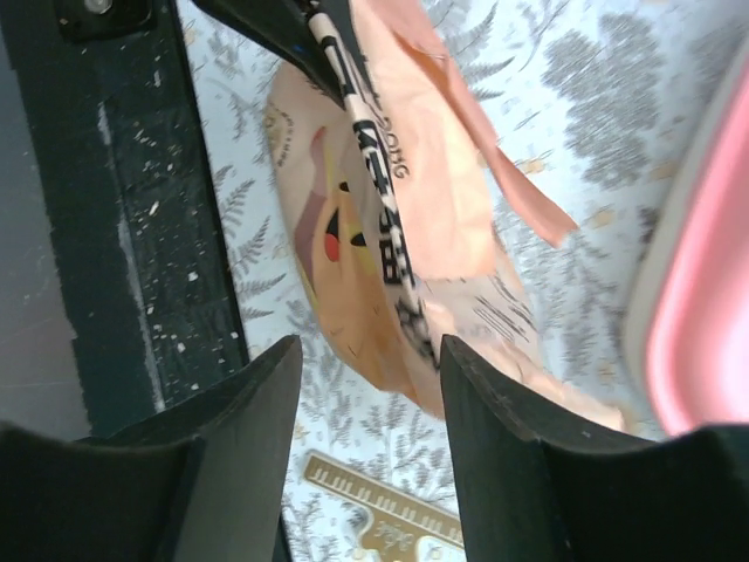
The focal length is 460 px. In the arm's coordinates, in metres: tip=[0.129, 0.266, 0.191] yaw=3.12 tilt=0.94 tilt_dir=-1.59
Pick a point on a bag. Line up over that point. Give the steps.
Bag: pixel (404, 264)
Going straight down, the gripper lands at: (374, 336)
Error right in the picture ≈ 0.011 m
Error up in the picture ≈ 0.027 m
Picture right, in the arm's axes = (cos(yaw), sin(yaw)) = (cos(3.12), sin(3.12)) = (-1.000, 0.022)
Picture up, in the arm's axes = (-sin(yaw), cos(yaw)) = (-0.022, -1.000)
Move = error right × picture right + error up × picture up = 0.011 × (-1.000, 0.022) + 0.027 × (-0.022, -1.000) = (-0.012, -0.027) m
New position = tip + move = (0.129, 0.266) + (-0.012, -0.027) = (0.117, 0.239) m
Distance to move = √((-0.012)² + (-0.027)²) = 0.030 m
Lined up already (within 0.02 m)? 0.030 ≥ 0.02, so no
